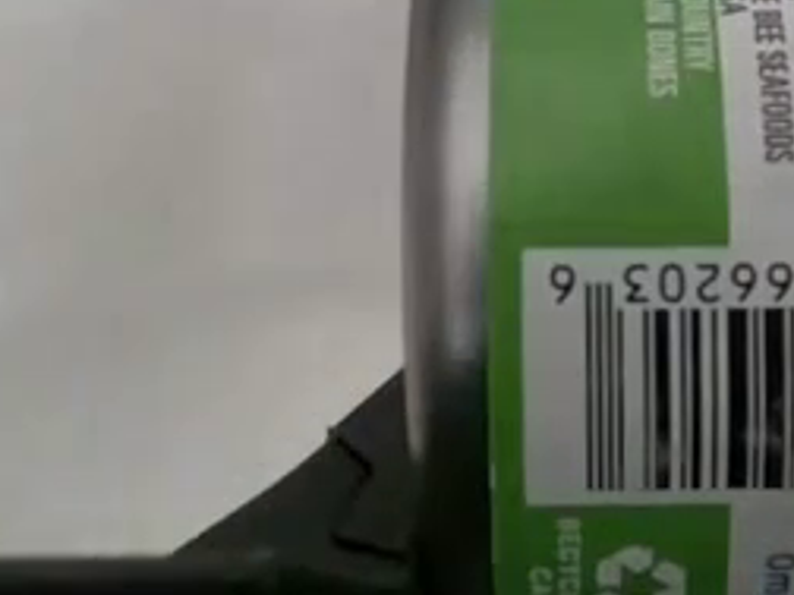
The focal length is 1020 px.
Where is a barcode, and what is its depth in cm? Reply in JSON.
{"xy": [719, 404], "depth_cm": 5.8}
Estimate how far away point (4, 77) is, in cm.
21.7
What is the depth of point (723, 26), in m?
0.062
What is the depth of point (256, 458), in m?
0.252
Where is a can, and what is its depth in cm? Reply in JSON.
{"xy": [656, 363], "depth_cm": 5.7}
